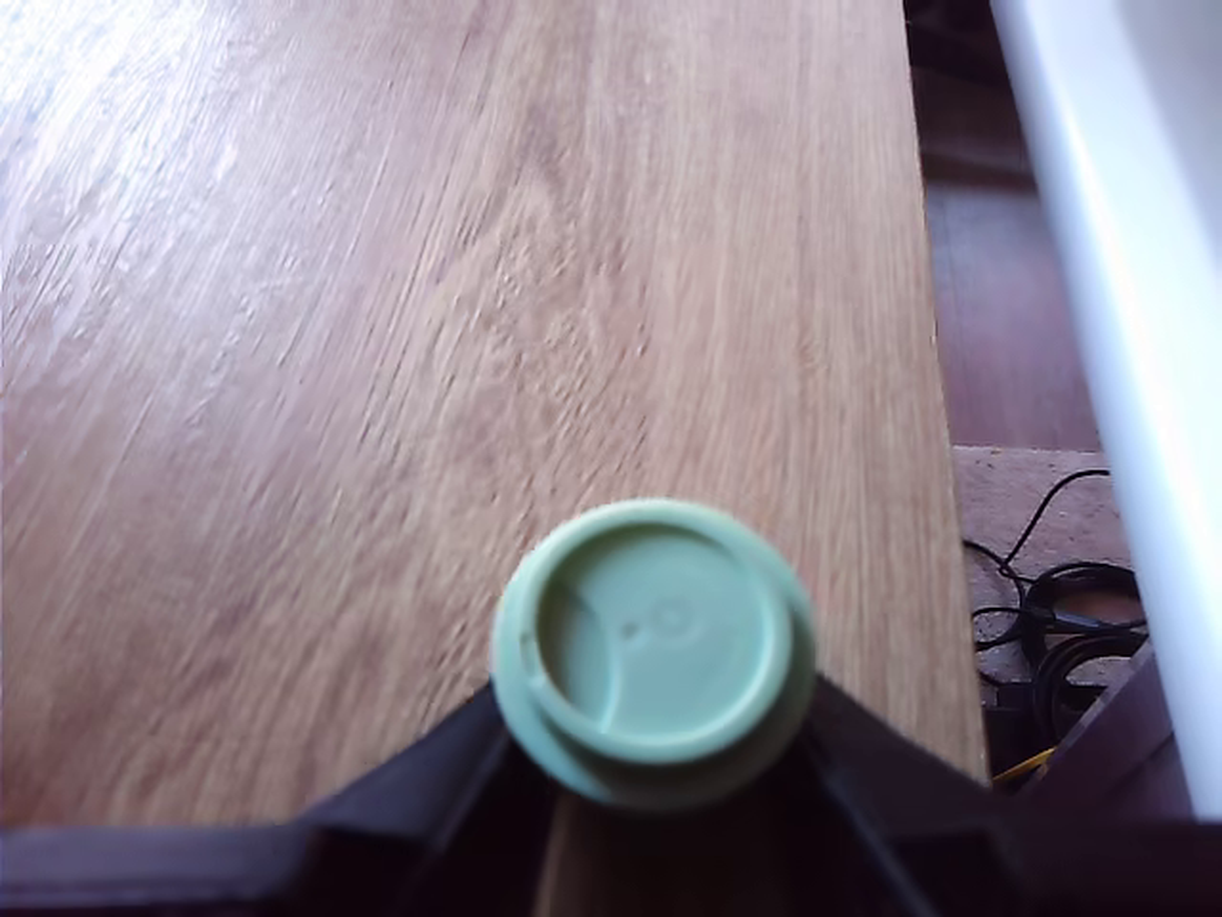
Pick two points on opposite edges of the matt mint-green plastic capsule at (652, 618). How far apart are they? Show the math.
True span ≈ 3.1 cm
Edge pixels: (652, 499), (652, 812)
Apparent span = 812 − 499 = 313 px
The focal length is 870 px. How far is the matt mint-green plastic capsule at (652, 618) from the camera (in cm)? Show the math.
Depth = focal length × true span / apparent span = 870 × 3.1 / 313 = 8.6 cm
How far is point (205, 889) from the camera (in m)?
0.05
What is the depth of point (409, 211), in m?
0.20
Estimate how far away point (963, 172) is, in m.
1.32
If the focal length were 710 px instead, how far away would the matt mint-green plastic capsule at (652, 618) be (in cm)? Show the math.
Depth = focal length × true span / apparent span = 710 × 3.1 / 313 = 7.0 cm
